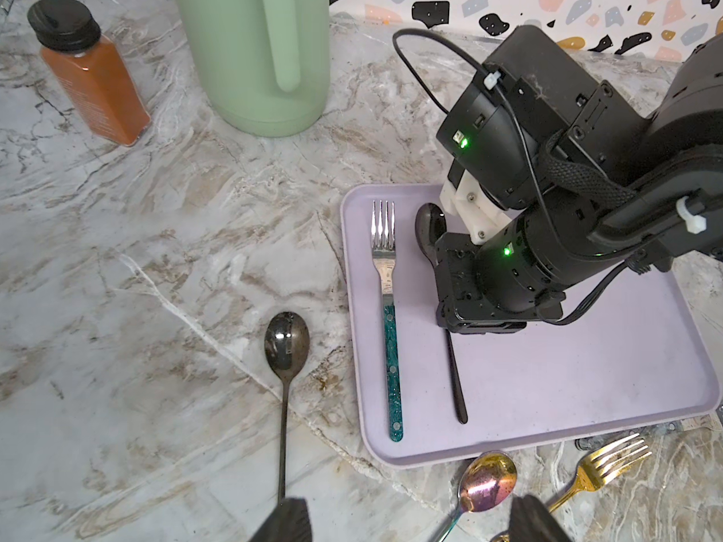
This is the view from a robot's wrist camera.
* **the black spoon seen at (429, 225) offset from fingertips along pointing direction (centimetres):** 30
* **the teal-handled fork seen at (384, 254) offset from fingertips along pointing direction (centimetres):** 30
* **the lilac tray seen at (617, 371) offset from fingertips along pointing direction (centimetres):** 26
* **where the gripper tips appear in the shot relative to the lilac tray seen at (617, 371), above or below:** below
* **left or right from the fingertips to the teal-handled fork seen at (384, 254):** left
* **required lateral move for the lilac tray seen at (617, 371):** right
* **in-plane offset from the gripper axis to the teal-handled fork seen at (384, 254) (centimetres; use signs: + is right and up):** [-3, -5]
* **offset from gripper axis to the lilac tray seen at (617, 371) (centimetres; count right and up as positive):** [21, -16]
